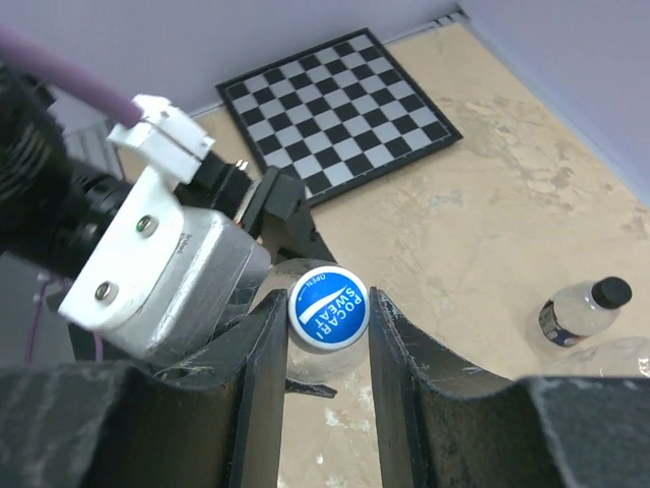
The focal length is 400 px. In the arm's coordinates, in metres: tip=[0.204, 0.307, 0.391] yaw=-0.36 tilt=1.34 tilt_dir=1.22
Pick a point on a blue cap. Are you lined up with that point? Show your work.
Blue cap: at (328, 299)
Spot straight below the gripper: (329, 298)
Error right in the image ≈ 0.000 m
Error up in the image ≈ -0.008 m
Image right, in the arm's axes = (cos(yaw), sin(yaw)) = (cos(-0.36), sin(-0.36)) = (0.936, -0.352)
Image up, in the arm's axes = (-sin(yaw), cos(yaw)) = (0.352, 0.936)
Move = error right × image right + error up × image up = 0.000 × (0.936, -0.352) + (-0.008) × (0.352, 0.936) = (-0.003, -0.007) m
Goal = tip + move = (0.204, 0.307) + (-0.003, -0.007) = (0.201, 0.300) m
Length of the move = √((-0.003)² + (-0.007)²) = 0.008 m
Lined up (within 0.02 m)? 0.008 < 0.02, so yes
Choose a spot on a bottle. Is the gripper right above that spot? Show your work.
Bottle: at (583, 309)
Spot straight below the gripper: (329, 298)
Error right in the image ≈ 0.256 m
Error up in the image ≈ 0.080 m (measured in the arm's xy plane; from this camera angle, the point appears below the landing spot)
Image right, in the arm's axes = (cos(yaw), sin(yaw)) = (cos(-0.36), sin(-0.36)) = (0.936, -0.352)
Image up, in the arm's axes = (-sin(yaw), cos(yaw)) = (0.352, 0.936)
Move = error right × image right + error up × image up = 0.256 × (0.936, -0.352) + 0.080 × (0.352, 0.936) = (0.268, -0.015) m
Goal = tip + move = (0.204, 0.307) + (0.268, -0.015) = (0.472, 0.292) m
Length of the move = √(0.268² + (-0.015)²) = 0.268 m
Lined up (within 0.02 m)? 0.268 ≥ 0.02, so no
